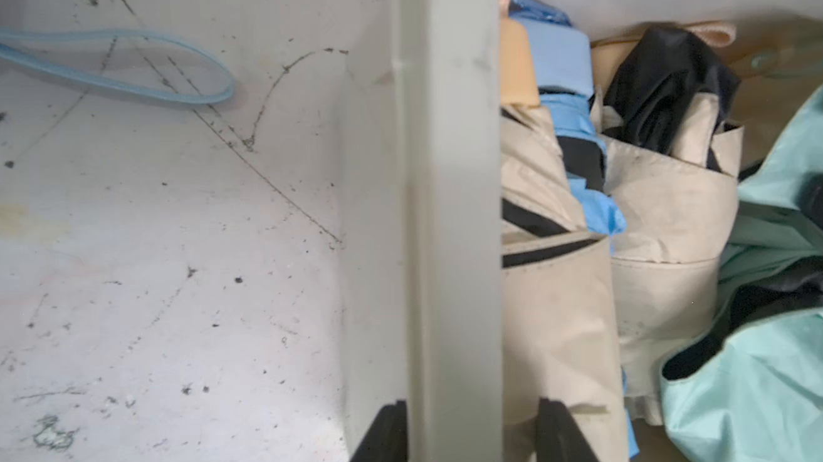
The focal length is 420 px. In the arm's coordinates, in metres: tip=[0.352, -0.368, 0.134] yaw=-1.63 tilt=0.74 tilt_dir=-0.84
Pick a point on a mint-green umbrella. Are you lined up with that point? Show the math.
Mint-green umbrella: pixel (803, 410)
Going straight down, the gripper lands at: (334, 314)
Offset right in the picture ≈ 0.144 m
Offset up in the picture ≈ -0.027 m
Picture right, in the arm's axes = (cos(yaw), sin(yaw)) = (cos(-1.63), sin(-1.63)) = (-0.059, -0.998)
Picture up, in the arm's axes = (-sin(yaw), cos(yaw)) = (0.998, -0.059)
Move = offset right × picture right + offset up × picture up = 0.144 × (-0.059, -0.998) + (-0.027) × (0.998, -0.059) = (-0.035, -0.142) m
Goal = tip + move = (0.352, -0.368) + (-0.035, -0.142) = (0.317, -0.510) m
Distance to move = √((-0.035)² + (-0.142)²) = 0.146 m
Lined up (within 0.02 m)? 0.146 ≥ 0.02, so no
